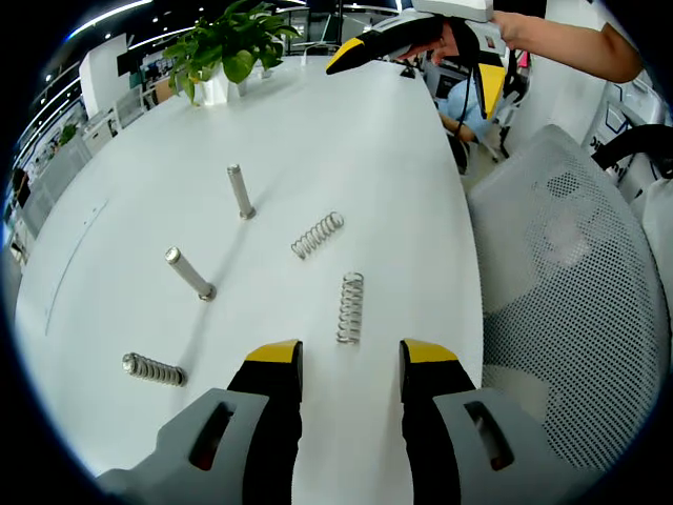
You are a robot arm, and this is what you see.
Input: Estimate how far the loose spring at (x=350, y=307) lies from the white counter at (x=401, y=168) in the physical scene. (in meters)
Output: 0.196 m
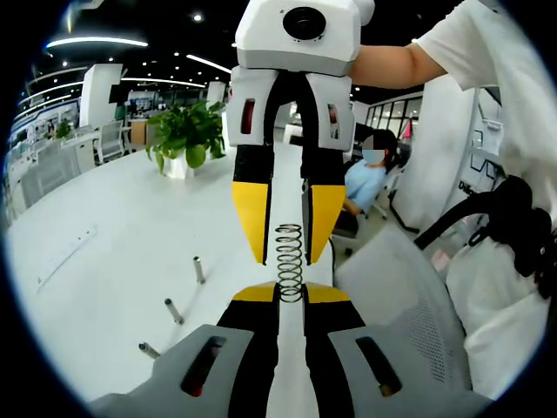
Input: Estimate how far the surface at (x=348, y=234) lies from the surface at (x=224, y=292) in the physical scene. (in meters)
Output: 1.068 m
